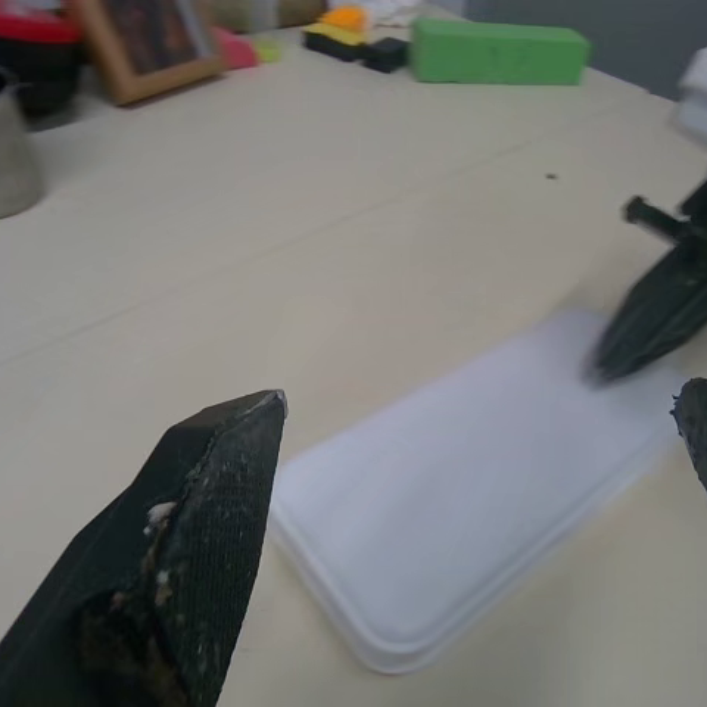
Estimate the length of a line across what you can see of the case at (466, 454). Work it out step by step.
Actual size ≈ 9.5 cm
Edges: (412, 392), (547, 548)
Size in pixels = sqrt((547 - 412)^2 + (548 - 392)^2) = 206 px
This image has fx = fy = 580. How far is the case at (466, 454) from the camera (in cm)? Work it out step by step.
Depth = focal length * actual size / size in pixels = 580 * 9.5 / 206 = 26.7 cm
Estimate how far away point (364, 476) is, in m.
0.250
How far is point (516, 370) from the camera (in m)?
0.305
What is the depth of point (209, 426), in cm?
7.7
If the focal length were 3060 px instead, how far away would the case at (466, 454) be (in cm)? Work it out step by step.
Depth = focal length * actual size / size in pixels = 3060 * 9.5 / 206 = 141.1 cm
